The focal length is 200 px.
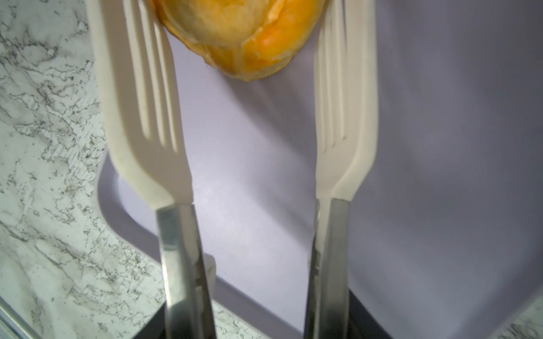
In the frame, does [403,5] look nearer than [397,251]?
Yes

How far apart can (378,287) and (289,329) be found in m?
0.07

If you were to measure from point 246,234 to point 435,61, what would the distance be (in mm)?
152

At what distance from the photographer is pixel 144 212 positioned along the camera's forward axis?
15.1 cm

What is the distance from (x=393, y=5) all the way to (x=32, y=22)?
0.25 metres

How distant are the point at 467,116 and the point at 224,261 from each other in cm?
17.7

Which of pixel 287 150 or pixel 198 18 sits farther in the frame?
pixel 287 150

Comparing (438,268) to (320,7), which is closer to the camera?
(320,7)

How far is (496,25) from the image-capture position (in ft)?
0.34

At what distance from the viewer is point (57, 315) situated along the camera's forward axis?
0.609 ft

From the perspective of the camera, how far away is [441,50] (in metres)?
0.11

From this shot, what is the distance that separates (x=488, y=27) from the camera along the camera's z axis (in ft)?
0.35

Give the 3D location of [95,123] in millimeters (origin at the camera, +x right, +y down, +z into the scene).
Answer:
(-137, -33, 145)

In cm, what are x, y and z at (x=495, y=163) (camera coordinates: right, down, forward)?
(12.7, -0.4, 11.7)

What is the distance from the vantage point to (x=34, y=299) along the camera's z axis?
0.610 ft

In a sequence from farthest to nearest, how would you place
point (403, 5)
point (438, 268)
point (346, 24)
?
point (438, 268), point (403, 5), point (346, 24)

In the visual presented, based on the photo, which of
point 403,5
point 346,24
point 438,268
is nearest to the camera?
point 346,24

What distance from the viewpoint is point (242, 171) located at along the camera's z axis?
0.443 feet

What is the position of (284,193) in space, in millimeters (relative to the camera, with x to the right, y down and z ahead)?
(9, 15, 134)

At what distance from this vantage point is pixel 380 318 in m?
0.14

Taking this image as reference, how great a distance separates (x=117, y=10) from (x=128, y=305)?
0.21m

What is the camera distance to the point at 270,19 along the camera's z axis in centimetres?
7.8

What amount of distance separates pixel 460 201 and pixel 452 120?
4.6cm
